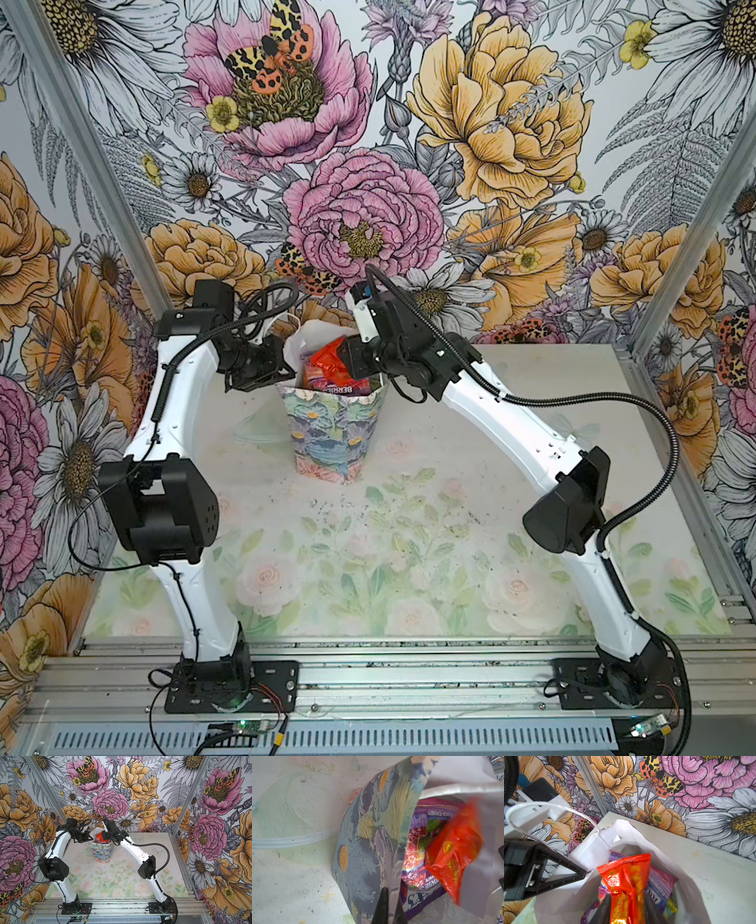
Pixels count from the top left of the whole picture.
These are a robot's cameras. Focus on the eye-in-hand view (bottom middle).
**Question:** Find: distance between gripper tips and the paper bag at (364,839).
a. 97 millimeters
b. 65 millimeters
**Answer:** b.

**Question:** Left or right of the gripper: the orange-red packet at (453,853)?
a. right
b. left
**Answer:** a.

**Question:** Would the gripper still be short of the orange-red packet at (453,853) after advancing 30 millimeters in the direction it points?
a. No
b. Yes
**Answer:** b.

